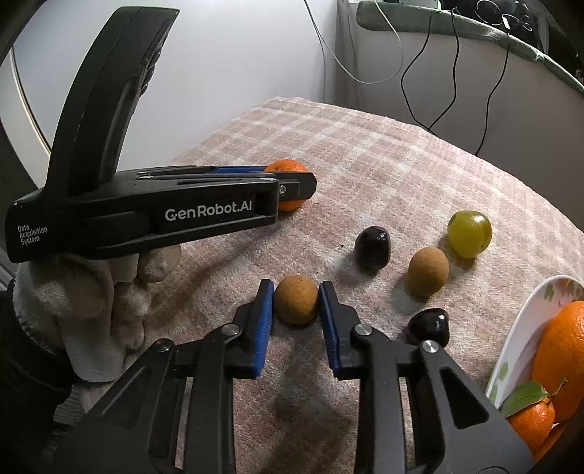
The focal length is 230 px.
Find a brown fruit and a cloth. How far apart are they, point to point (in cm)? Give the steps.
Brown fruit: at (296, 292), depth ≈ 11.2 cm
Cloth: at (380, 171), depth ≈ 18.4 cm
Offset in the image plane ≈ 11.2 cm
Depth offset = 18.4 - 11.2 = 7.2 cm
Distance = √(offset in the image plane² + depth offset²) = √(11.2² + 7.2²) = 13.3 cm
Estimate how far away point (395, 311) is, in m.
0.11
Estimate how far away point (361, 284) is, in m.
0.13
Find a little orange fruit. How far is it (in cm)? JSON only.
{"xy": [283, 165], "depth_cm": 15.8}
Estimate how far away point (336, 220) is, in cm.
15.9
